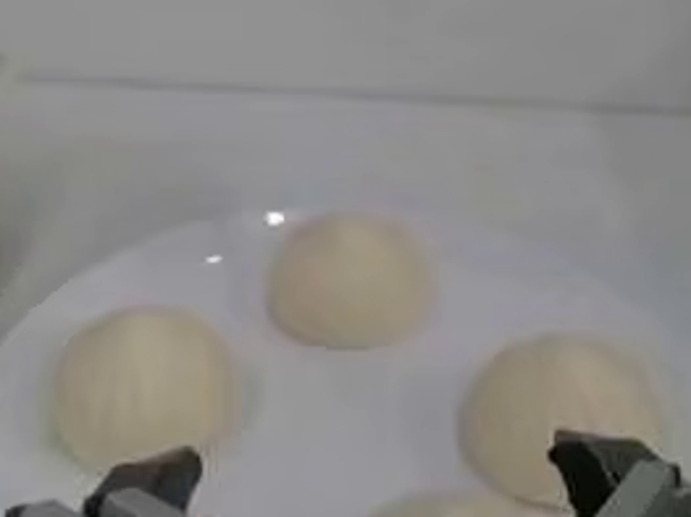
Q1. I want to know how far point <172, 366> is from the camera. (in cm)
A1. 38.9 centimeters.

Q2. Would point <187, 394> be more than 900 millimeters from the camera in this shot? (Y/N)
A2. N.

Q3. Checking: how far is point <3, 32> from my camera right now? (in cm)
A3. 70.5 centimeters.

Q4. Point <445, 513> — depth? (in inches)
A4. 13.4 inches.

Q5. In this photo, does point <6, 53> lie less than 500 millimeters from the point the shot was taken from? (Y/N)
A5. N.

